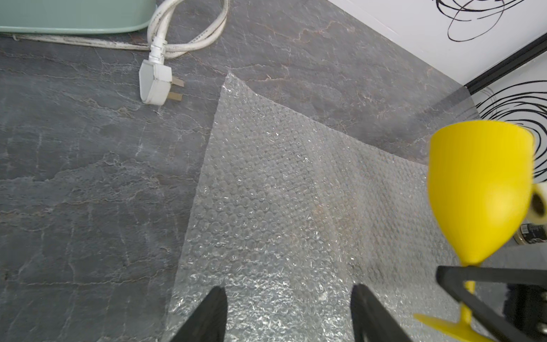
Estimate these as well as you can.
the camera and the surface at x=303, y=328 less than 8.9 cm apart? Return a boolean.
False

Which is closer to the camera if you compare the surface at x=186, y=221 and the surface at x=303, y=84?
It's the surface at x=186, y=221.

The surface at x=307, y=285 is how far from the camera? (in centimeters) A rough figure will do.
That's 23 cm.

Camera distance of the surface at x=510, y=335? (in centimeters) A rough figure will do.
Approximately 17 cm.

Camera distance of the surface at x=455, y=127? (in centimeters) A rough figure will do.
The camera is 20 cm from the surface at x=455, y=127.

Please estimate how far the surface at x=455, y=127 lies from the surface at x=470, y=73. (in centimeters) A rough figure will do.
Just about 70 cm.

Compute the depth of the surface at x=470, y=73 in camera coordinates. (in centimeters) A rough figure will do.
It's 68 cm away.

